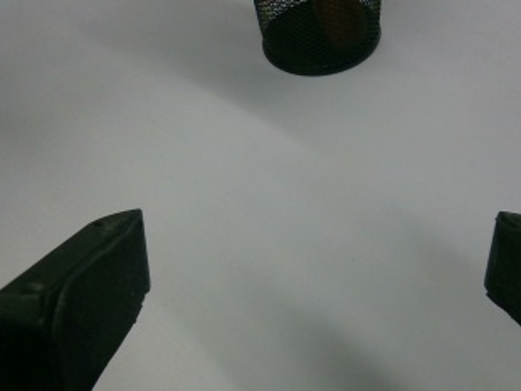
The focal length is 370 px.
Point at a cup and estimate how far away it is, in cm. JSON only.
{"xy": [318, 32], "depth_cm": 21.8}
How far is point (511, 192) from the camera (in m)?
0.174
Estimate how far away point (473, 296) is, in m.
0.151
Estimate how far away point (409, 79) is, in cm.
22.5
